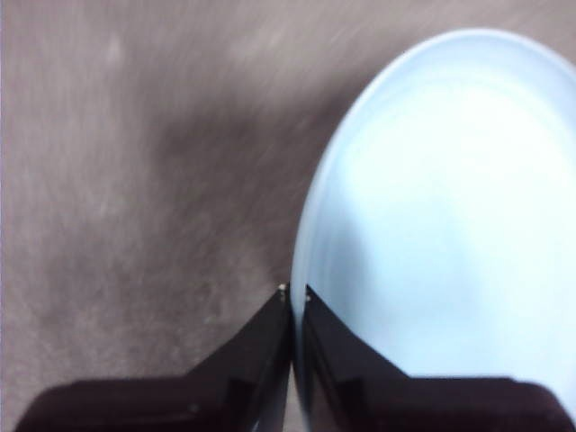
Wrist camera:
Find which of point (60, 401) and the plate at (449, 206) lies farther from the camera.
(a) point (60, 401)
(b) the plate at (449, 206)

b

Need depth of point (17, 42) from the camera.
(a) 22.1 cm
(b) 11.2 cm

a

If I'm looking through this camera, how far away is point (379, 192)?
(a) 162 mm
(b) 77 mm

a

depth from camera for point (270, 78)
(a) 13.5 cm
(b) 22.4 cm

b

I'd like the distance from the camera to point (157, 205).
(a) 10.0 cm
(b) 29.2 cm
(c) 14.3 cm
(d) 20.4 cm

d

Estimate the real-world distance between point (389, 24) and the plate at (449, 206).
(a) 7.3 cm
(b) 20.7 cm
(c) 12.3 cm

c

